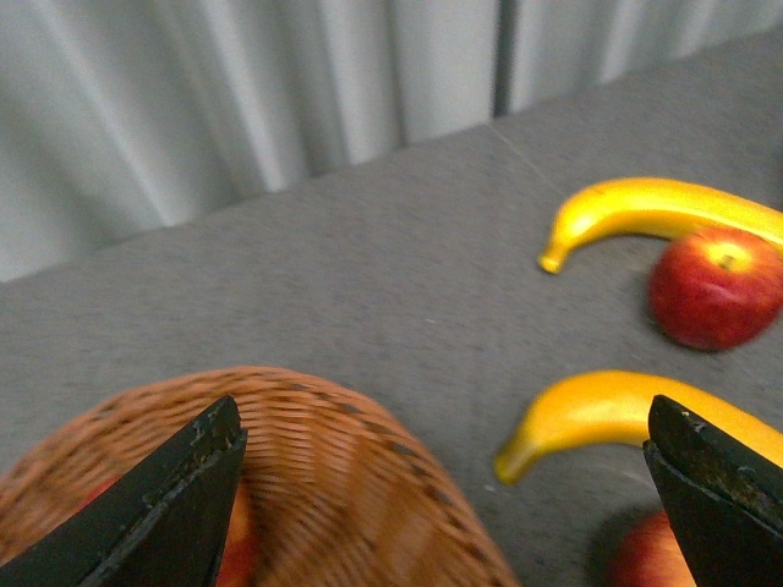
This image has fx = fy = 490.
- Where, right or left, would the banana near column 656, row 207 be in a left-right mirrored copy of the picture?
- left
- For the banana near column 656, row 207 to switch to the other side of the gripper, must it move right or left in the camera's view?
- left
